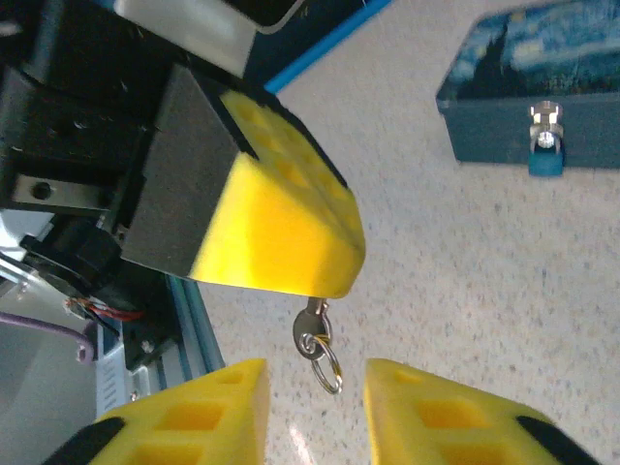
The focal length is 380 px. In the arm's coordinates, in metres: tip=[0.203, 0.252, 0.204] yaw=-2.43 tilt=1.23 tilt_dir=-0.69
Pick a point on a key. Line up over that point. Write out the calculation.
Key: pixel (312, 323)
Where the gripper would land: below the picture
Offset right in the picture ≈ 0.000 m
Offset up in the picture ≈ 0.015 m
Picture right, in the arm's axes = (cos(yaw), sin(yaw)) = (cos(-2.43), sin(-2.43)) = (-0.757, -0.653)
Picture up, in the arm's axes = (-sin(yaw), cos(yaw)) = (0.653, -0.757)
Move = offset right * picture right + offset up * picture up = 0.000 * (-0.757, -0.653) + 0.015 * (0.653, -0.757) = (0.010, -0.011) m
Goal = tip + move = (0.203, 0.252) + (0.010, -0.011) = (0.213, 0.241) m
Distance to move = sqrt(0.010^2 + (-0.011)^2) = 0.015 m
Already lined up (within 0.02 m)? 0.015 < 0.02, so yes
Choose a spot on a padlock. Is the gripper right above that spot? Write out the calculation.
Padlock: pixel (544, 160)
Where the gripper would land: below the picture
Offset right in the picture ≈ 0.126 m
Offset up in the picture ≈ 0.211 m
Picture right, in the arm's axes = (cos(yaw), sin(yaw)) = (cos(-2.43), sin(-2.43)) = (-0.757, -0.653)
Picture up, in the arm's axes = (-sin(yaw), cos(yaw)) = (0.653, -0.757)
Move = offset right * picture right + offset up * picture up = 0.126 * (-0.757, -0.653) + 0.211 * (0.653, -0.757) = (0.042, -0.242) m
Goal = tip + move = (0.203, 0.252) + (0.042, -0.242) = (0.245, 0.010) m
Distance to move = sqrt(0.042^2 + (-0.242)^2) = 0.246 m
Lined up (within 0.02 m)? 0.246 >= 0.02, so no
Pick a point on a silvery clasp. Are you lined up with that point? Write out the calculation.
Silvery clasp: pixel (544, 118)
Where the gripper would land: below the picture
Offset right in the picture ≈ 0.130 m
Offset up in the picture ≈ 0.217 m
Picture right, in the arm's axes = (cos(yaw), sin(yaw)) = (cos(-2.43), sin(-2.43)) = (-0.757, -0.653)
Picture up, in the arm's axes = (-sin(yaw), cos(yaw)) = (0.653, -0.757)
Move = offset right * picture right + offset up * picture up = 0.130 * (-0.757, -0.653) + 0.217 * (0.653, -0.757) = (0.043, -0.249) m
Goal = tip + move = (0.203, 0.252) + (0.043, -0.249) = (0.246, 0.003) m
Distance to move = sqrt(0.043^2 + (-0.249)^2) = 0.253 m
Lined up (within 0.02 m)? 0.253 >= 0.02, so no
